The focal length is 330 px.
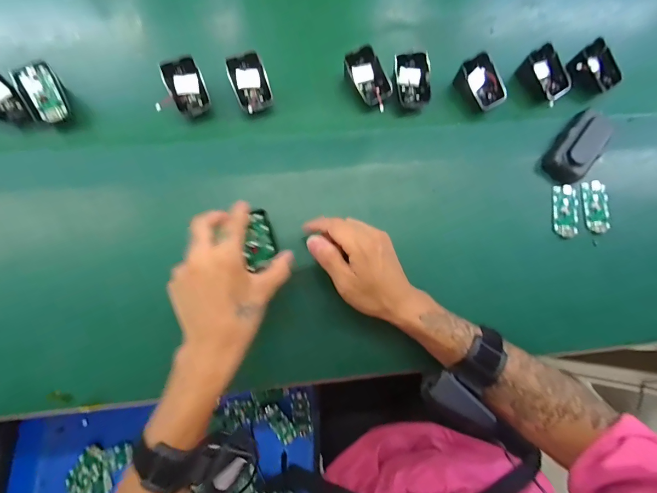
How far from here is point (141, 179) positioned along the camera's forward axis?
0.462m

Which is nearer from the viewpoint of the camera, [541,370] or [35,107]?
[541,370]

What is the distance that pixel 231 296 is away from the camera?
0.281 metres

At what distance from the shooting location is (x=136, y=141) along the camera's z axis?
45.3 cm

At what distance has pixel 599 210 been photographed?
429 mm

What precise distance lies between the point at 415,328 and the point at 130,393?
0.334 m

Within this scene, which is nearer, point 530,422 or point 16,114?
point 530,422

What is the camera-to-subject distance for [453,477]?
42.9 cm

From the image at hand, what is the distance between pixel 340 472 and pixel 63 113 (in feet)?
2.043

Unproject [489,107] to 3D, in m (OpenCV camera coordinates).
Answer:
(0.214, -0.187, 0.440)

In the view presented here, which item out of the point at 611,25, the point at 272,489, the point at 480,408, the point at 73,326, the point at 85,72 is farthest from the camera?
the point at 611,25

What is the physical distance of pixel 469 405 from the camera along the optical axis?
12.76 inches

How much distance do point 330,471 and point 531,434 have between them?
32.3 centimetres

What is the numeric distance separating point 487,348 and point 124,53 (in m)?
0.578

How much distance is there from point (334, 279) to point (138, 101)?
377 millimetres

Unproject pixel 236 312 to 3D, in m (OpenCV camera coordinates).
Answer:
(-0.078, 0.055, 0.283)

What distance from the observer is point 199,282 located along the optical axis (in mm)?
278

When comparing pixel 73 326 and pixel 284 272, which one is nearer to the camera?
pixel 284 272

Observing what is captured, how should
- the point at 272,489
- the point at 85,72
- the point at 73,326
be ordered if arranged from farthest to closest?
the point at 272,489 > the point at 85,72 > the point at 73,326

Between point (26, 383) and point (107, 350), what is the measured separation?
0.076 metres

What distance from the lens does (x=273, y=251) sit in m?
0.353

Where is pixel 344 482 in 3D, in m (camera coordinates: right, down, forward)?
(0.023, 0.344, 0.507)

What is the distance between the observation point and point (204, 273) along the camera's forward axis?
27.9cm
